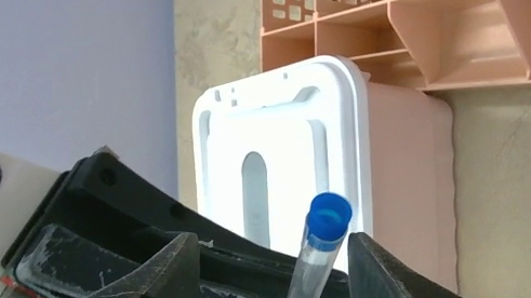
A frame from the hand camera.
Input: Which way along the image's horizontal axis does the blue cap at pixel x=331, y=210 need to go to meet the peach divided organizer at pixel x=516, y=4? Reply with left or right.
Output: Right.
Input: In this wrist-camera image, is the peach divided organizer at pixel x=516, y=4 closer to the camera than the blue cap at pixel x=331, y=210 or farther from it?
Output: Farther.
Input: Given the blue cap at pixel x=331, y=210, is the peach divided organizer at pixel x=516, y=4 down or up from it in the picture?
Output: Up.
